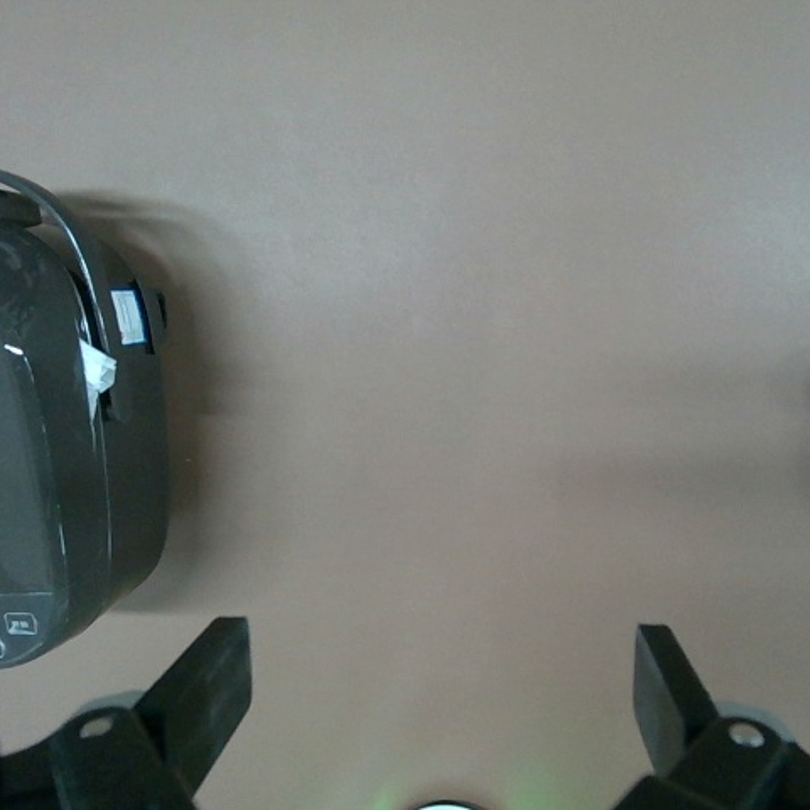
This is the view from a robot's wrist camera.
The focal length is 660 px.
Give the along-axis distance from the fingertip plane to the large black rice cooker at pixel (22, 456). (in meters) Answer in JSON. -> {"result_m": 0.298}
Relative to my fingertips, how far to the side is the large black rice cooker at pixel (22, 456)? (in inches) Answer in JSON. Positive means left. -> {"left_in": 12.5}
